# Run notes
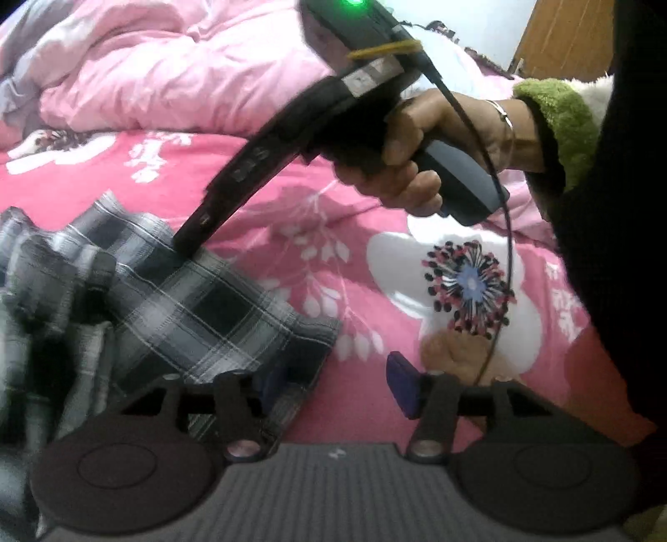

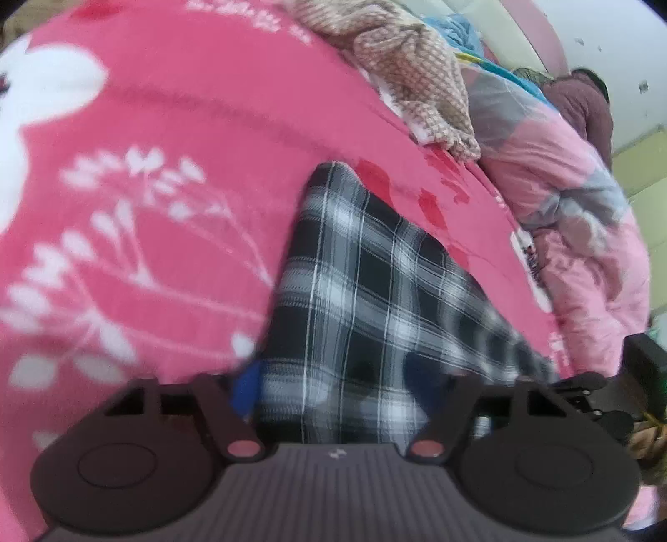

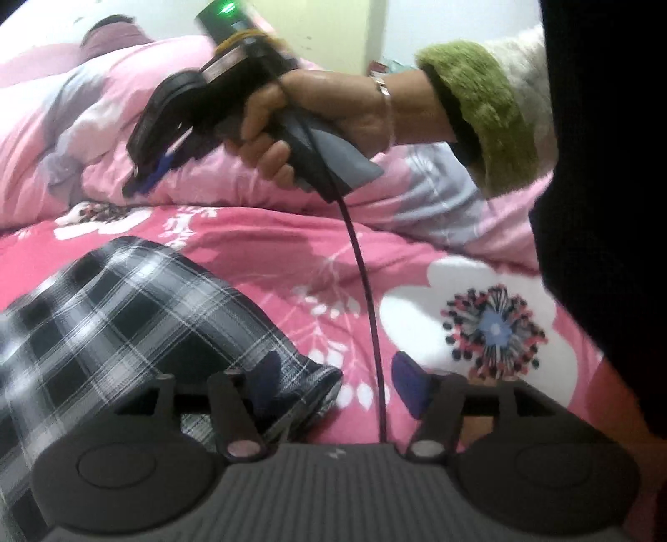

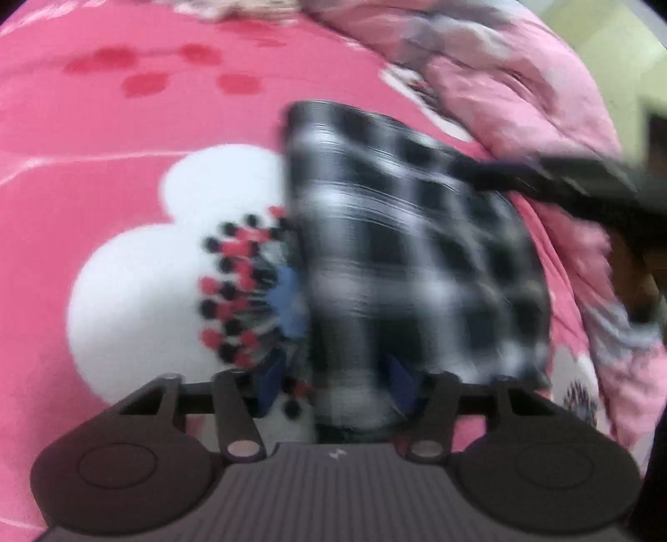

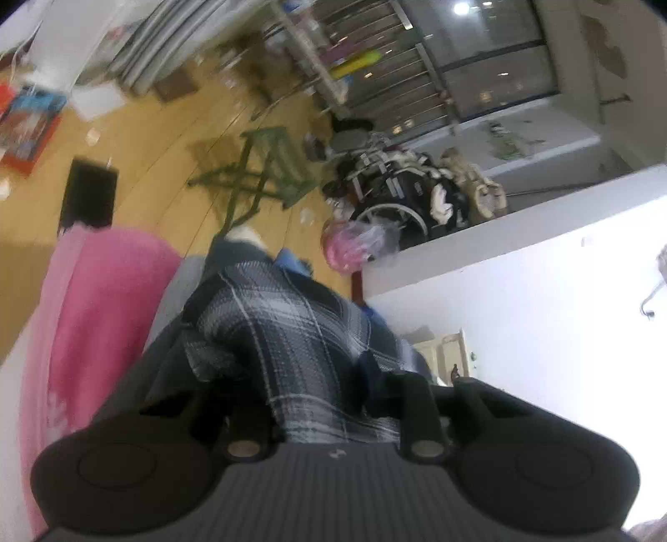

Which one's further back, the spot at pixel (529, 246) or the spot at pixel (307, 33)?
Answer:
The more distant is the spot at pixel (529, 246).
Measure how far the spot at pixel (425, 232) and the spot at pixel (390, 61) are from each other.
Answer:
About 165.3 cm apart.
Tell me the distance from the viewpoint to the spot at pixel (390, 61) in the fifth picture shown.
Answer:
It's about 220.2 cm away.
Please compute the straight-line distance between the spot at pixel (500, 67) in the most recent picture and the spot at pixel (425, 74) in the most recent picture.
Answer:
It comes to 78.7 cm.
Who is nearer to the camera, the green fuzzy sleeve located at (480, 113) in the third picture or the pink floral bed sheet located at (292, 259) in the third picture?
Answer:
The green fuzzy sleeve is in front.
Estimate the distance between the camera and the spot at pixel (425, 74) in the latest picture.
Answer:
Approximately 225.5 cm.
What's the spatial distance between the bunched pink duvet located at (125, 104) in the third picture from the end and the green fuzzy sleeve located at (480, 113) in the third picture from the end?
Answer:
Roughly 45.1 cm in a straight line.
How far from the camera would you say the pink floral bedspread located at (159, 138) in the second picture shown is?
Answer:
Approximately 13.7 cm.
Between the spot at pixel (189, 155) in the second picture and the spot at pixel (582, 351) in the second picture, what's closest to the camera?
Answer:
Pretty sure it's the spot at pixel (189, 155) in the second picture.
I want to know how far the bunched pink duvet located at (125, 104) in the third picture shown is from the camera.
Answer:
31.6 cm, roughly.
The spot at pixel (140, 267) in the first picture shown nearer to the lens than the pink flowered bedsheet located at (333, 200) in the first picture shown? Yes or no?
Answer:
Yes.
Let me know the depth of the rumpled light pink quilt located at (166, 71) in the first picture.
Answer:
The rumpled light pink quilt located at (166, 71) in the first picture sits about 24.6 cm away.
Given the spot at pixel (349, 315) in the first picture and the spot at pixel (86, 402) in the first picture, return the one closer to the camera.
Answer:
The spot at pixel (86, 402) in the first picture, I think.
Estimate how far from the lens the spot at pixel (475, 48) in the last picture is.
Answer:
That's 202.1 cm.
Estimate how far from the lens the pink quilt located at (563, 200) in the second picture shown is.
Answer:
That's 48.0 cm.
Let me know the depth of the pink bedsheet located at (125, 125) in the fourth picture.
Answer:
It's about 16.1 cm away.
